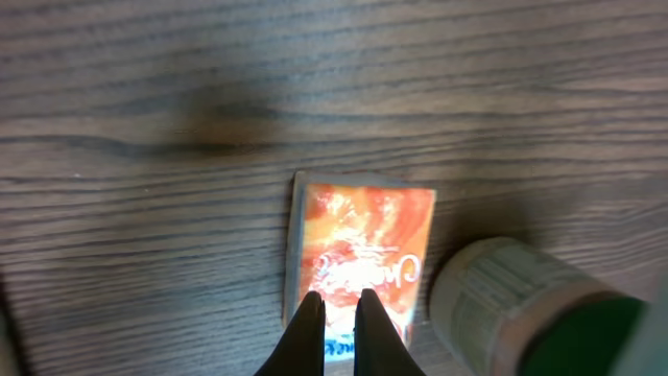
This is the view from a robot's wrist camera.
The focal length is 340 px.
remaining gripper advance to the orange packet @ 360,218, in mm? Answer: Close to 36 mm.
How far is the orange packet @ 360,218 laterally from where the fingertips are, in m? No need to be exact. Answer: That's 0.01 m right.
